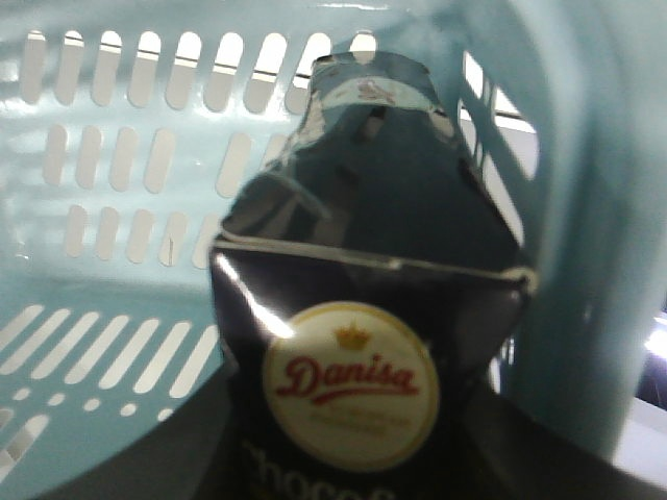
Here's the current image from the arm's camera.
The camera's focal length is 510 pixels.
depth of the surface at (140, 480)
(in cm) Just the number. 6
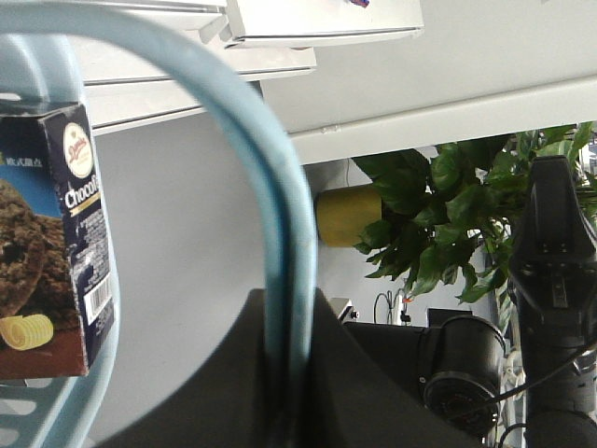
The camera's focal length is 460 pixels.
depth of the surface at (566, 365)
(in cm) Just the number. 39
